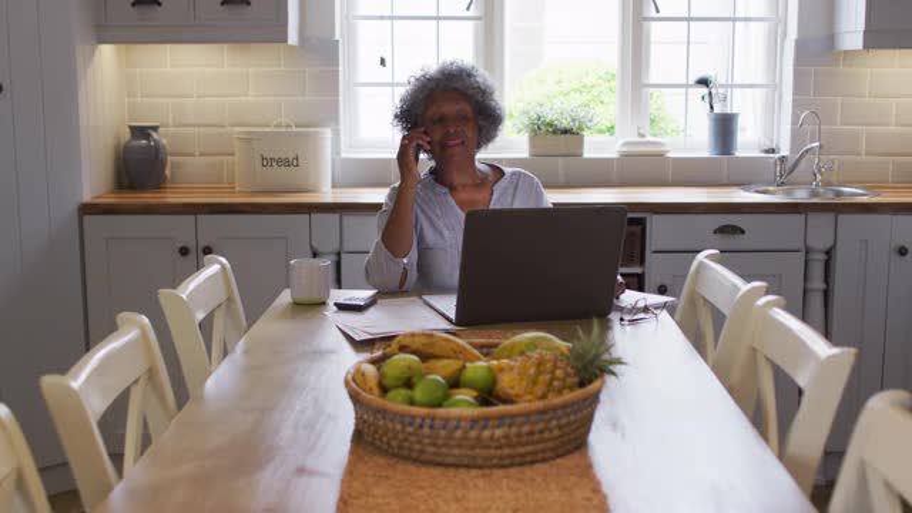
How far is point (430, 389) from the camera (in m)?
1.49
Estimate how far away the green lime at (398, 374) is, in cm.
155.8
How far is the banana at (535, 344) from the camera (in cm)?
168.7
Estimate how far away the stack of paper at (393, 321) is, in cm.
237.3
